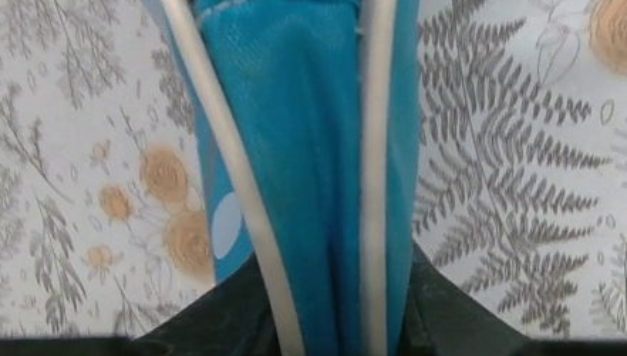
Find the depth of the spot at pixel <617, 238>. Answer: 24.9 centimetres
Find the depth of the spot at pixel <68, 97>. Answer: 34.4 centimetres
Find the depth of the spot at pixel <383, 164>. Answer: 7.2 centimetres
